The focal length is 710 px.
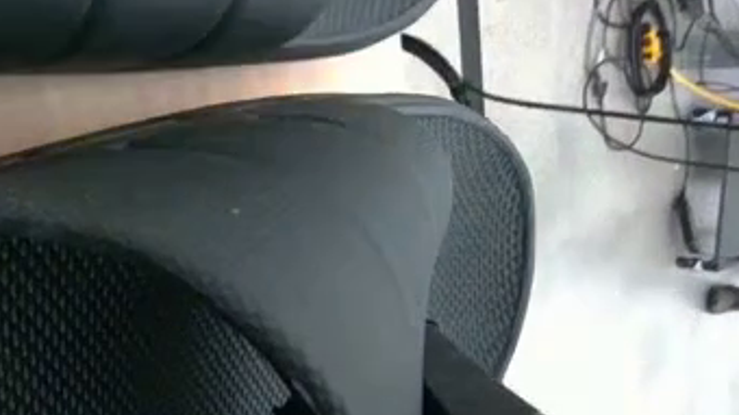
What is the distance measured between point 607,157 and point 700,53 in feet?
1.740

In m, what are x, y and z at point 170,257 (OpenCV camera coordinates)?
(-0.018, 0.004, 0.061)

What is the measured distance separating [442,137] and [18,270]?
0.077 meters

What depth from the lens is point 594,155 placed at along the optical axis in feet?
6.832

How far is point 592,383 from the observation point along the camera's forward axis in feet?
7.459

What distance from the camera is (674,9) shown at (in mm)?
2241

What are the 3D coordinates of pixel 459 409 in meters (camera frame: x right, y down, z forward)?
(0.009, 0.021, 0.075)

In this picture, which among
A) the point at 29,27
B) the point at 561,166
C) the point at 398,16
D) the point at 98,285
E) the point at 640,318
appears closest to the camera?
the point at 29,27

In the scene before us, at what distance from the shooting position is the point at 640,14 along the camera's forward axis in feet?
6.897

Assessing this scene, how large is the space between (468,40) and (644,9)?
76.2 centimetres

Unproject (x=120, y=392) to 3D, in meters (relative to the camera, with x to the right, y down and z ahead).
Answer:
(-0.038, 0.028, 0.104)

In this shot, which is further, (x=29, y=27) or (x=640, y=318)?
(x=640, y=318)

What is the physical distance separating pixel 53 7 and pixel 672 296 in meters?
2.764

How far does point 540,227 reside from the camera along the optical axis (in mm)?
1943

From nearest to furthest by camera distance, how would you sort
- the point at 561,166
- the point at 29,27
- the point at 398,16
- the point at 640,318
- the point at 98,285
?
the point at 29,27
the point at 98,285
the point at 398,16
the point at 561,166
the point at 640,318

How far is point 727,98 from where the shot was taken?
2342 mm

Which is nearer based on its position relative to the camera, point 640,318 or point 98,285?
point 98,285

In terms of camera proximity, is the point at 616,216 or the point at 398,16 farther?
the point at 616,216

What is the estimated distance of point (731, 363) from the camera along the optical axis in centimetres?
307.7

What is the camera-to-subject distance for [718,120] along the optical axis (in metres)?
2.418

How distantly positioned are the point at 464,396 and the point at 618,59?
2171 mm

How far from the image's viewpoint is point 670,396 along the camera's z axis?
106.71 inches

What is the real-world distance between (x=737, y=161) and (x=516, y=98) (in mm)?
1134
